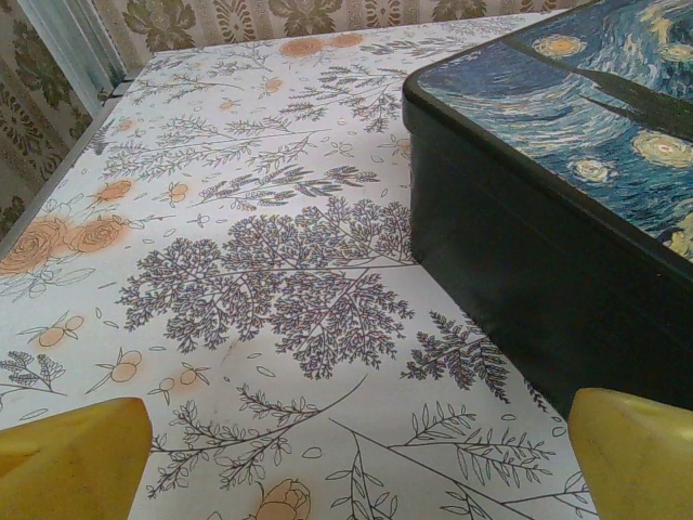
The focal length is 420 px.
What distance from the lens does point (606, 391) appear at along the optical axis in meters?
0.087

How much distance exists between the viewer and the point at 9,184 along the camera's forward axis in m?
0.338

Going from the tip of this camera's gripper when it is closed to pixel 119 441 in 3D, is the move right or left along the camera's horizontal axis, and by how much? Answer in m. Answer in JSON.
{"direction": "left", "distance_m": 0.049}

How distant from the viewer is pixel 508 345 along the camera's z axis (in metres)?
0.162

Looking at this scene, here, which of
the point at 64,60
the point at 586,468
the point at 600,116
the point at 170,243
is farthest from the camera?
the point at 64,60

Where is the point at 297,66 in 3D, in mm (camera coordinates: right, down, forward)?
(-45, -164, 355)

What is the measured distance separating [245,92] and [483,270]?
0.263 meters

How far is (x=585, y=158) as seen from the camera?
4.33 inches

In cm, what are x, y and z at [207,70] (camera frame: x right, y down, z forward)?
(-12.6, -16.8, 37.0)

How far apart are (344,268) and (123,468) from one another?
13.4 centimetres

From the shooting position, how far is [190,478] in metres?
0.151

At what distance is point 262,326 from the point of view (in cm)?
19.0

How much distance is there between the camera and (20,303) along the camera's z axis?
21.5 cm

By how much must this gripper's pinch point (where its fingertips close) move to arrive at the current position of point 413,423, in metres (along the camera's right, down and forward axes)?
(0.021, 0.026, 0.061)

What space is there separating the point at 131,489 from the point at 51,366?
0.133 m

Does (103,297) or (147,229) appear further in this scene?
(147,229)

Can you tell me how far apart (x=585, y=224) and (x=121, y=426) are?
112mm

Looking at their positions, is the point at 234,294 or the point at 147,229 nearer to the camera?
the point at 234,294

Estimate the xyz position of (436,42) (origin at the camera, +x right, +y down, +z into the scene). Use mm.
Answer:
(73, -184, 355)

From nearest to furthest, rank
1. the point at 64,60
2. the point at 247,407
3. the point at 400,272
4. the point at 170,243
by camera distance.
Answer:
the point at 247,407 → the point at 400,272 → the point at 170,243 → the point at 64,60

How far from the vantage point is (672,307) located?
8.8cm

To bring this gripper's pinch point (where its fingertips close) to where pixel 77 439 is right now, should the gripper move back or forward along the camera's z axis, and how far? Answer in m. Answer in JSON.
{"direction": "back", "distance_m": 0.020}

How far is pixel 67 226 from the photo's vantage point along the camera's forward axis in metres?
0.251

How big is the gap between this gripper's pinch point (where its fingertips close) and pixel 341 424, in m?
0.070

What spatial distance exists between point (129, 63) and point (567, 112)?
45.8cm

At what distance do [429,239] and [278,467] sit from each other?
0.351 ft

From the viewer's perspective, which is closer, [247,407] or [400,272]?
[247,407]
